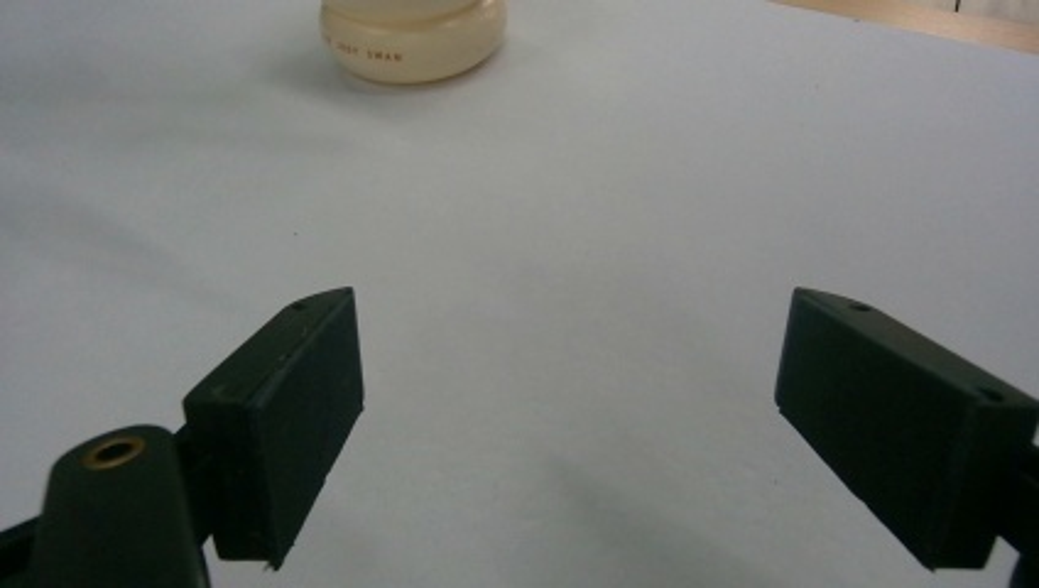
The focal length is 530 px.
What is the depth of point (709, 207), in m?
0.217
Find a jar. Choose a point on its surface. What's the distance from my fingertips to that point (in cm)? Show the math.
Where the fingertips would meet: at (560, 324), depth ~ 11.2 cm
Jar: at (412, 37), depth ~ 25.8 cm
Forward = object depth - fingertip depth = 25.8 - 11.2 = 14.6 cm
Right of the fingertips ~ -6.0 cm
Down from the fingertips ~ -13.1 cm
Total distance = sqrt(forward**2 + right**2 + down**2) = sqrt(14.6**2 + (-6.0)**2 + (-13.1)**2) = 20.5 cm
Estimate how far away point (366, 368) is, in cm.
17.5
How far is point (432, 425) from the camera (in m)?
0.162
